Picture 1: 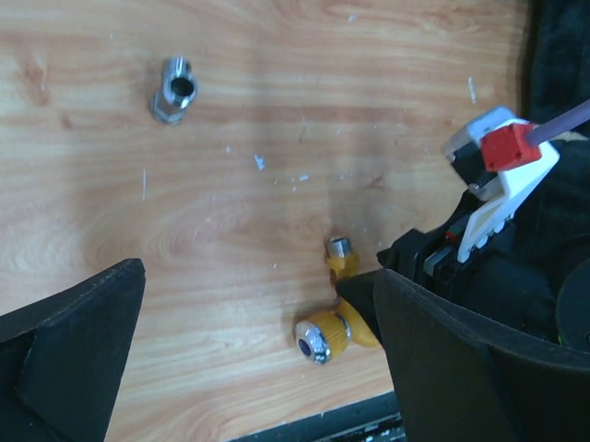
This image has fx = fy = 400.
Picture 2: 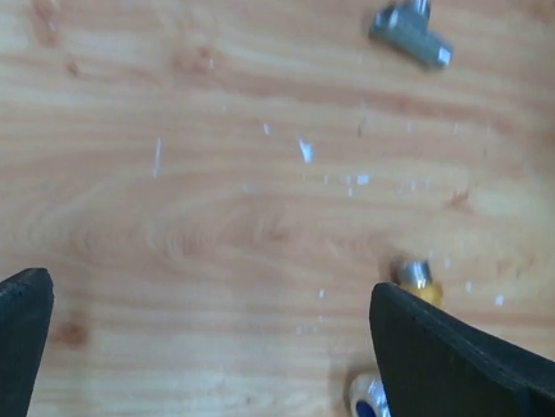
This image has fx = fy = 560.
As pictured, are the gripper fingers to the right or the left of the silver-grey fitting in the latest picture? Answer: left
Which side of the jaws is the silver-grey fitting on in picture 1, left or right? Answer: left
